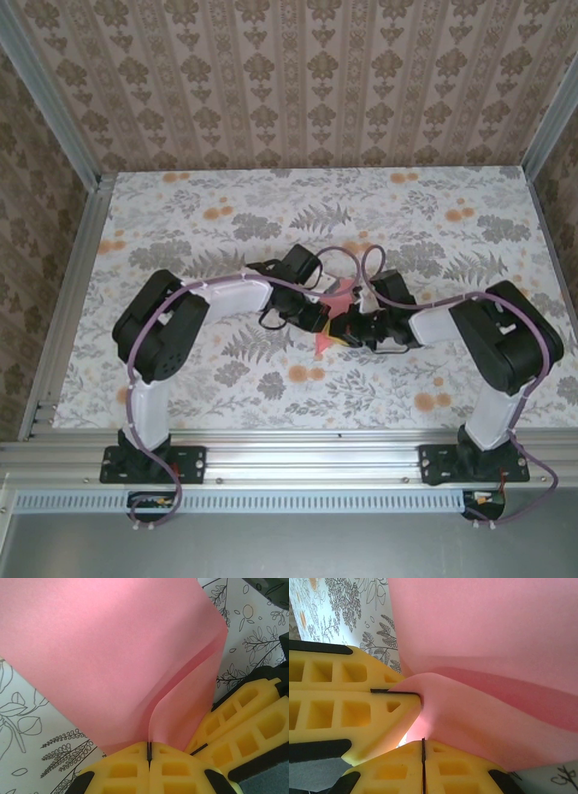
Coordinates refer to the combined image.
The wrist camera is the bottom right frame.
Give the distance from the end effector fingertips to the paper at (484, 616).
The separation between the fingertips and the paper at (484, 616) measures 6.7 centimeters.

